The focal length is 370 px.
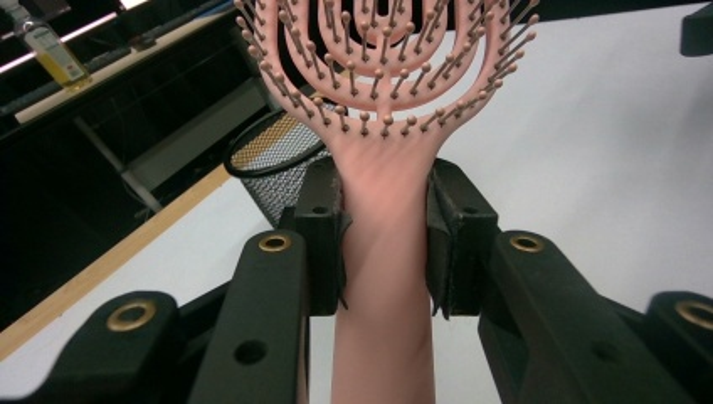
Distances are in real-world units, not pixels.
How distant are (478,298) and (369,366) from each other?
35 mm

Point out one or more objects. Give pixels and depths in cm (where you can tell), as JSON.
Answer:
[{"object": "cup", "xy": [273, 165]}, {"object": "pink hairbrush", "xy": [384, 169], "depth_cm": 8.5}]

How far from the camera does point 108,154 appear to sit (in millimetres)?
1421

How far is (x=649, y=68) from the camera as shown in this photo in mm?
323

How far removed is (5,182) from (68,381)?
171.5 centimetres

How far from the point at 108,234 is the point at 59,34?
760mm

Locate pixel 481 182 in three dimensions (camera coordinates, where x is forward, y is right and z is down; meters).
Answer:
(0.288, 0.099, -0.015)

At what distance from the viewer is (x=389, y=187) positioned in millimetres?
85

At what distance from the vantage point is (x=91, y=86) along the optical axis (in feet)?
3.045

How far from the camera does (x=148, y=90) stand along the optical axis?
1.569 metres

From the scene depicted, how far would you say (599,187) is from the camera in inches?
9.69

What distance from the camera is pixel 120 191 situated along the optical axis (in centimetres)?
150.4

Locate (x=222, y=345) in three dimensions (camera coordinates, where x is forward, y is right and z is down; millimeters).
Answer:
(49, -18, 19)

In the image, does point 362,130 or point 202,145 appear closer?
point 362,130

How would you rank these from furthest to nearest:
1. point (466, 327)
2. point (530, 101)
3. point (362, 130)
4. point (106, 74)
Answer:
point (106, 74), point (530, 101), point (466, 327), point (362, 130)

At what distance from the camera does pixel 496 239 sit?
2.80 inches

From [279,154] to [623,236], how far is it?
224 mm

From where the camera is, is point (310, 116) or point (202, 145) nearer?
point (310, 116)
